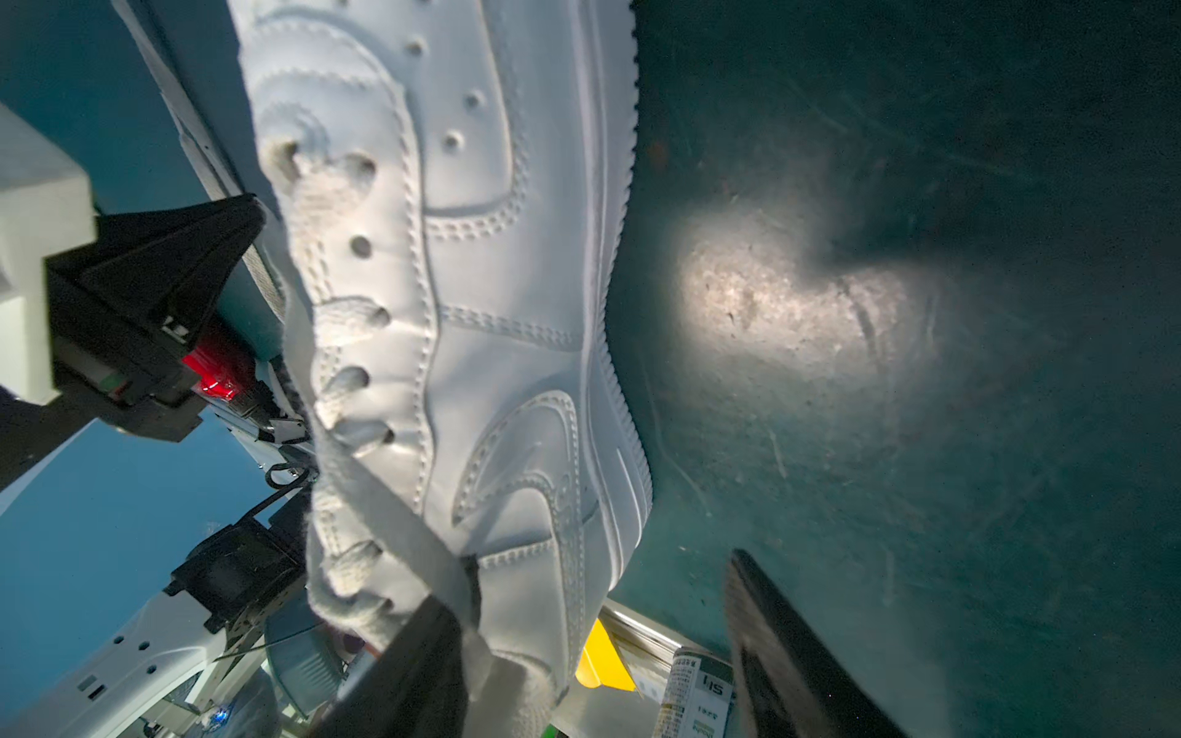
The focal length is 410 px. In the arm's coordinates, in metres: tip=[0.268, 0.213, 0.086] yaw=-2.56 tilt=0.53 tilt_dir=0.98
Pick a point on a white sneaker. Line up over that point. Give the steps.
White sneaker: pixel (445, 119)
Going straight down, the gripper lands at: (690, 365)
Error right in the image ~ -0.035 m
Error up in the image ~ 0.082 m
Image right, in the arm's axes = (cos(yaw), sin(yaw)) = (cos(-2.56), sin(-2.56)) = (-0.836, -0.549)
Image up, in the arm's axes = (-sin(yaw), cos(yaw)) = (0.549, -0.836)
Move = error right * image right + error up * image up = -0.035 * (-0.836, -0.549) + 0.082 * (0.549, -0.836) = (0.074, -0.049) m
New position = tip + move = (0.268, 0.213) + (0.074, -0.049) = (0.342, 0.164) m
Length of the move = sqrt(0.074**2 + (-0.049)**2) = 0.089 m
Lined up already (within 0.02 m)? 0.089 >= 0.02, so no
